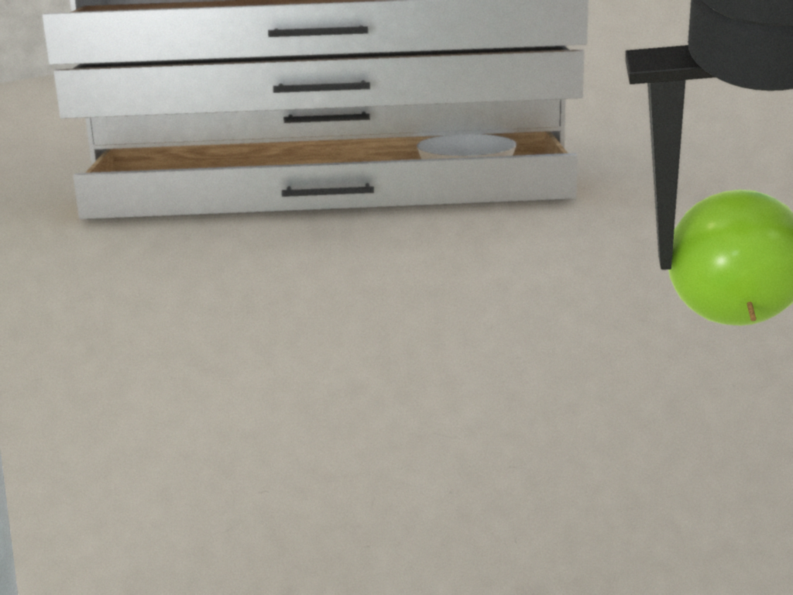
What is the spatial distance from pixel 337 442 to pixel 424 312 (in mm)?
353

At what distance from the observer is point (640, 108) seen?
8.418ft

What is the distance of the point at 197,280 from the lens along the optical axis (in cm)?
152.5

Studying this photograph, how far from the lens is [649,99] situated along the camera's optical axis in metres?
0.469

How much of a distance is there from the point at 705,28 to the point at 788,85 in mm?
39

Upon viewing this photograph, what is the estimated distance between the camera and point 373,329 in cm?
133.6

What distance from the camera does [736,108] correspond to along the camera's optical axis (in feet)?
8.330

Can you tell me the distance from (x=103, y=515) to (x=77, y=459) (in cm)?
11.6

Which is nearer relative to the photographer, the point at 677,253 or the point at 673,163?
the point at 673,163

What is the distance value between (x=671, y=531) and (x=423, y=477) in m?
0.225

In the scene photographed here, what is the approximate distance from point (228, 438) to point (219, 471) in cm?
6.4

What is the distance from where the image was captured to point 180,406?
1153 millimetres

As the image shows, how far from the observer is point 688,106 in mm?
2574

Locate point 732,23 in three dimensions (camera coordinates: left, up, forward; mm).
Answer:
(-127, 103, 413)

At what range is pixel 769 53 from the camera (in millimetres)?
412

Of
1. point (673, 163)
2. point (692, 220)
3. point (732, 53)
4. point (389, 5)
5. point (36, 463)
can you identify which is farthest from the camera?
point (389, 5)

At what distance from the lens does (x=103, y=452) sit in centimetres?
106.3

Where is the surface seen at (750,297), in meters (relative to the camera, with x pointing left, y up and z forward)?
(-0.165, 0.000, 0.512)

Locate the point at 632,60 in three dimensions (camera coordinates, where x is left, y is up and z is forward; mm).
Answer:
(-97, 98, 453)

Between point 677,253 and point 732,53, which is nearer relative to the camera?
point 732,53

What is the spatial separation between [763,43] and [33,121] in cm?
248.5

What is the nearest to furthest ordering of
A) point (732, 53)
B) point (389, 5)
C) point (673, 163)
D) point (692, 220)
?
point (732, 53), point (673, 163), point (692, 220), point (389, 5)
